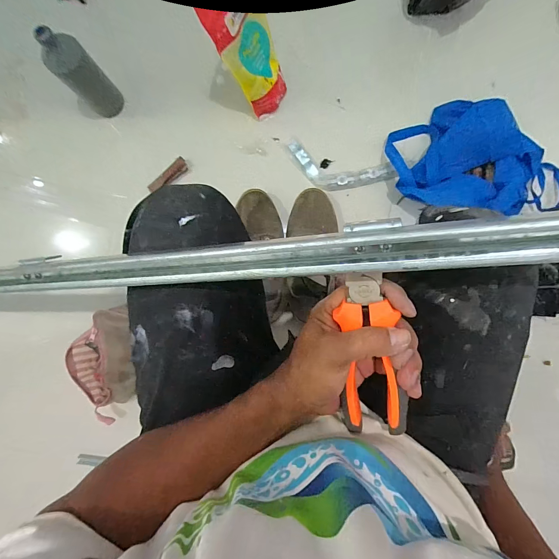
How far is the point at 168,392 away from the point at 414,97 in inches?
32.96

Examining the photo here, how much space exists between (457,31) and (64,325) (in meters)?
1.453

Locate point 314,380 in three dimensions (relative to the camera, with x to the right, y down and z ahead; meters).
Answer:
(0.029, 0.084, 0.260)

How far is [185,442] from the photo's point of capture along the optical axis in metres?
0.273

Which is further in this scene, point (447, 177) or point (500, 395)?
point (447, 177)

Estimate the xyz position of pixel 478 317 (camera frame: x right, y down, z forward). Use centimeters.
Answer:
(18.7, 3.6, 29.6)

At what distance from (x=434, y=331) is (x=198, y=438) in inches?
9.70

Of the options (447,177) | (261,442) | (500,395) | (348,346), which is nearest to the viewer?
(348,346)

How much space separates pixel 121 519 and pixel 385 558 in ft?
0.641

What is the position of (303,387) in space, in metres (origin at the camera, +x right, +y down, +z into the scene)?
(0.020, 0.091, 0.266)

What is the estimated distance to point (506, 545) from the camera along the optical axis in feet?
1.245

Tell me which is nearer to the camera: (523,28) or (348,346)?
(348,346)

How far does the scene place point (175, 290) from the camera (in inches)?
12.15

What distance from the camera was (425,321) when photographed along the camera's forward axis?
0.320m

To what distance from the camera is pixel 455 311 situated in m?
0.303

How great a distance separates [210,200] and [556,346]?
850 mm

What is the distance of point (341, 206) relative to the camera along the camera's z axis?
28.63 inches

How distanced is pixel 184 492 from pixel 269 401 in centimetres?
10.3

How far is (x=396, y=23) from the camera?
0.735 metres

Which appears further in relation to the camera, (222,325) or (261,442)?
(222,325)

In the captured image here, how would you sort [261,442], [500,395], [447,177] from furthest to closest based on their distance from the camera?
1. [447,177]
2. [500,395]
3. [261,442]

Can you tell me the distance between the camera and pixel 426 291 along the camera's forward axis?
0.314 metres

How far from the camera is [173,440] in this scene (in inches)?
10.83
